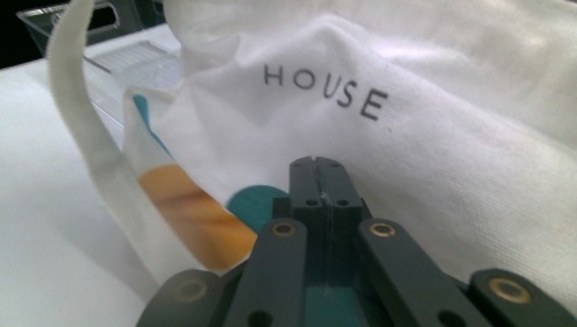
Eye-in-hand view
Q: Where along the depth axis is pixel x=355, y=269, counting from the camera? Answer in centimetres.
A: Looks like 7.8 centimetres.
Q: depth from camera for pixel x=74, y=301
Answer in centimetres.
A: 19.2 centimetres, roughly.
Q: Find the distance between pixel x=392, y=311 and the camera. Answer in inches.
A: I'd estimate 2.1 inches.
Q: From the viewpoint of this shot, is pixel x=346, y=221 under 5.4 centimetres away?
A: no
